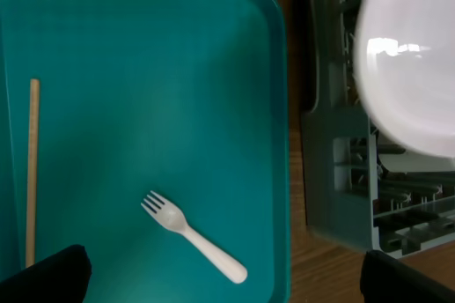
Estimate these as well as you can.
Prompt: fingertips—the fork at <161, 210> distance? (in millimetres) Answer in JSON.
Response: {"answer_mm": 224}

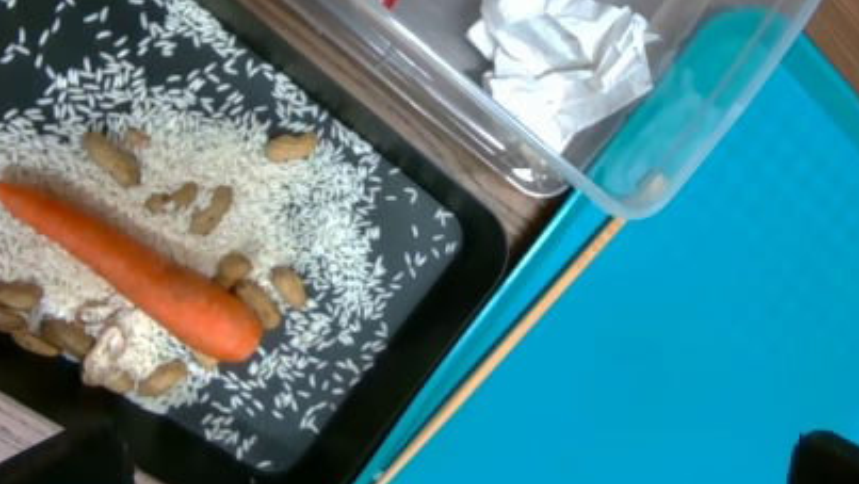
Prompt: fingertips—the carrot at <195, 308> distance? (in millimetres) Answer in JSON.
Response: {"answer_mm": 242}

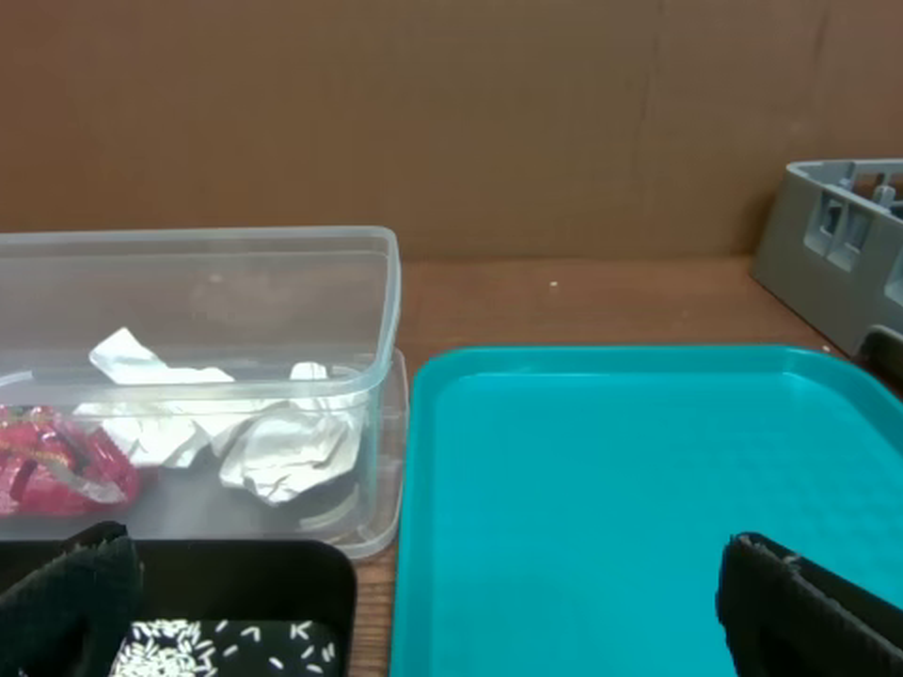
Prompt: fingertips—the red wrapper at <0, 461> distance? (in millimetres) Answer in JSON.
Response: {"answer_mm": 269}

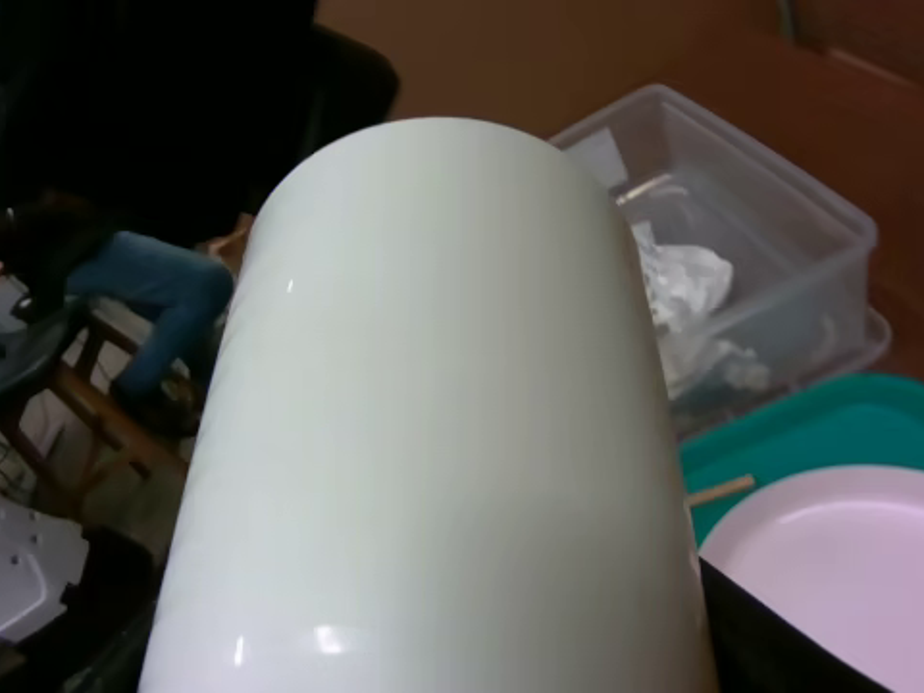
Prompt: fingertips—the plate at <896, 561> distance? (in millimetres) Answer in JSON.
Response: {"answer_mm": 348}

